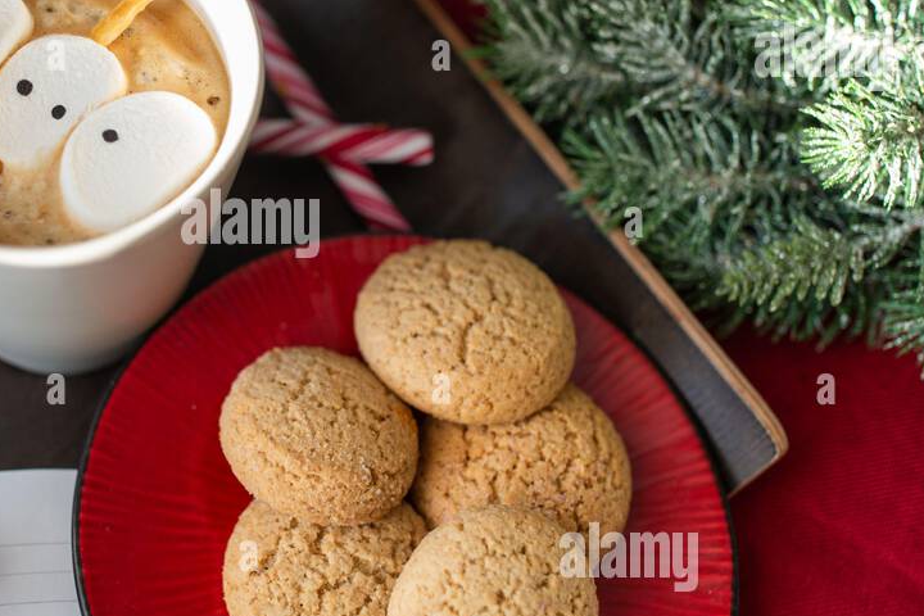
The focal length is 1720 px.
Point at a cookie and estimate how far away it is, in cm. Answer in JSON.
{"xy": [529, 467], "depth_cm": 41.9}
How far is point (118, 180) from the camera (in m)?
0.396
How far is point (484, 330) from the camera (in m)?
0.420
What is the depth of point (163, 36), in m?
0.420
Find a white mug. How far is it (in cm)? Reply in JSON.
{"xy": [98, 268], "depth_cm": 38.6}
